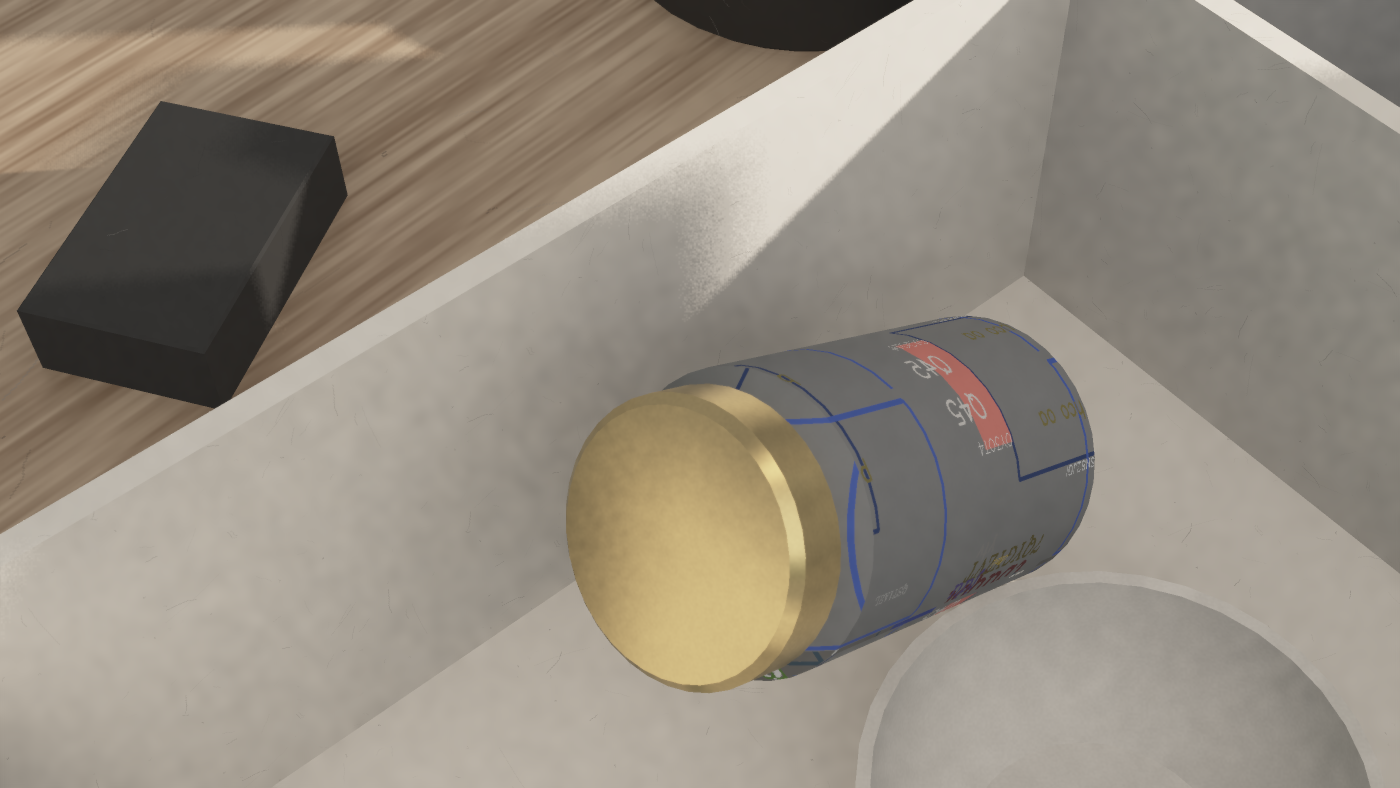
> Hey, which is nearer the camera, the box seen at (186, 255) or the jar seen at (824, 498)? Answer in JSON.
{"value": "jar"}
> camera to the spot at pixel (1191, 46) longer than camera to the spot at pixel (2, 550)? Answer in JSON.
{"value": true}
> Estimate the distance between the camera and the spot at pixel (153, 672). Report lengths in centimetres. Answer in JSON.
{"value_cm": 37.5}
